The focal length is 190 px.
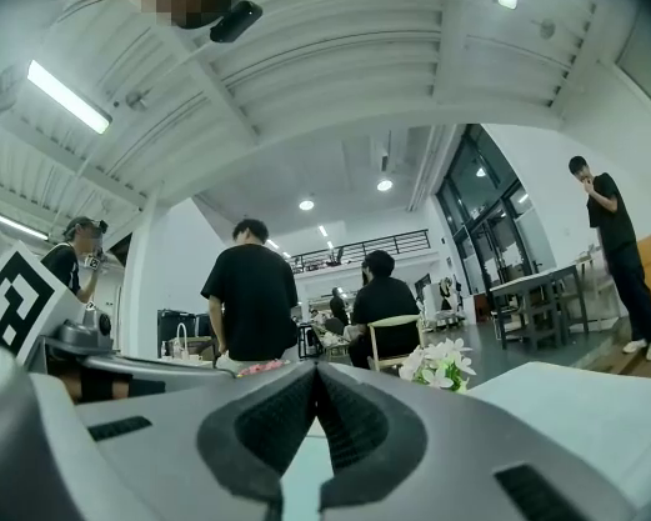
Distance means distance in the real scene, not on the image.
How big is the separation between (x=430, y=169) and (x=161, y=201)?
6.596 meters

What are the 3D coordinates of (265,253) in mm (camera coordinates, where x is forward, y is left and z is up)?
(1092, 358, 47)

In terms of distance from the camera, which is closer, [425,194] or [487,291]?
[487,291]

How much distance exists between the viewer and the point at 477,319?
3.927 metres

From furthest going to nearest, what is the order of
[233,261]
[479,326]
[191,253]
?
[479,326]
[191,253]
[233,261]

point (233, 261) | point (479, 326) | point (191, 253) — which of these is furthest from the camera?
point (479, 326)

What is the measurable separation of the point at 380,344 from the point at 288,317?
2.304 ft

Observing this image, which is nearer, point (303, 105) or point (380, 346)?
point (380, 346)

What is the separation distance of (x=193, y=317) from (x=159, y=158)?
6.867 ft

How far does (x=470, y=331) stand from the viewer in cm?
347.4

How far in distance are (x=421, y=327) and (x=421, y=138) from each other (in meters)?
5.544

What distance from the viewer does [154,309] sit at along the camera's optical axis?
5.073 feet

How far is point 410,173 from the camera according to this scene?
5.977 meters

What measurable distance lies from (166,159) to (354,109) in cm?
205.5

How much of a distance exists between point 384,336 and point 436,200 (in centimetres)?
634.3

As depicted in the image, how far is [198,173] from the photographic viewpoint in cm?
172.6

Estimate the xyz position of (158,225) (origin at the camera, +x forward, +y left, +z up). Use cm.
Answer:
(177.9, 199.3, 44.9)

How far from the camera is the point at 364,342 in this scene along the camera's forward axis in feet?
4.748

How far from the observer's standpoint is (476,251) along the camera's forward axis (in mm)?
4312

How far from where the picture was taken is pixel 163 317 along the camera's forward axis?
1.738 meters

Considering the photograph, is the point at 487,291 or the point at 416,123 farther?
the point at 487,291

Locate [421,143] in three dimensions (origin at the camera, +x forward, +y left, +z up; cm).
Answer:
(466.4, -276.1, 337.1)

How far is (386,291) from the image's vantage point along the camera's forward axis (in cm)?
136.1
